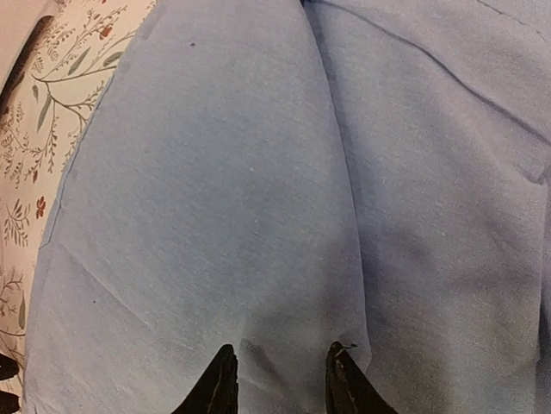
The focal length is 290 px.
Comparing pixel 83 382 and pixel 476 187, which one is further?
pixel 83 382

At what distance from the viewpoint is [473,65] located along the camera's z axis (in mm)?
105

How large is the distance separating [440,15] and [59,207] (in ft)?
0.842

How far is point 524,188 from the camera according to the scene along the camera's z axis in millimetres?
92

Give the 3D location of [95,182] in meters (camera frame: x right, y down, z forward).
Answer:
(-0.109, -0.014, 0.152)

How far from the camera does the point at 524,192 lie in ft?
0.300

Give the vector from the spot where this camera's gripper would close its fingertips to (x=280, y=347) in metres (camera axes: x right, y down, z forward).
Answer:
(0.000, 0.002, 0.011)

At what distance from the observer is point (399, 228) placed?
4.13 inches

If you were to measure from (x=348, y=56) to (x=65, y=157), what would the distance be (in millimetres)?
192

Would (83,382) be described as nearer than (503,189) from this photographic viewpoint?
No

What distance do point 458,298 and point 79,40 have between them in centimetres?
33.1

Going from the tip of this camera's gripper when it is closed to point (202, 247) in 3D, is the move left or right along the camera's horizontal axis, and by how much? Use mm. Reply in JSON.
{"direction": "left", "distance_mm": 33}

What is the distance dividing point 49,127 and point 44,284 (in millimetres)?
125

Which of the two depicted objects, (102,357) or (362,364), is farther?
(102,357)

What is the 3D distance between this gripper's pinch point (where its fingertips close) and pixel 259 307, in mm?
22

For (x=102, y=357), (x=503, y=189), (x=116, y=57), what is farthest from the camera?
(x=116, y=57)

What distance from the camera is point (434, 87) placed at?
0.359ft

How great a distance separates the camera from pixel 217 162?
127 millimetres

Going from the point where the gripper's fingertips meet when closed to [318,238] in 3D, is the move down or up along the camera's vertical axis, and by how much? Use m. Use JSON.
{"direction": "up", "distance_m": 0.040}

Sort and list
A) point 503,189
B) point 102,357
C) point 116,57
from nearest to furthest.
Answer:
1. point 503,189
2. point 102,357
3. point 116,57

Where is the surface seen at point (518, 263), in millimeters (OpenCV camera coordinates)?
(97, 23, 88)

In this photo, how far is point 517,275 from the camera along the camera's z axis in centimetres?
8.8

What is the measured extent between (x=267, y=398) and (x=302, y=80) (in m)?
0.136

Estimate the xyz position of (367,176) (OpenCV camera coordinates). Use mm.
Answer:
(36, -11, 112)

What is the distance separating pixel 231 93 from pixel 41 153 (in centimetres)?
17.6

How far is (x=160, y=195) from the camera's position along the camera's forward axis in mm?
133

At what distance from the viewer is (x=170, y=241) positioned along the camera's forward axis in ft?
0.416
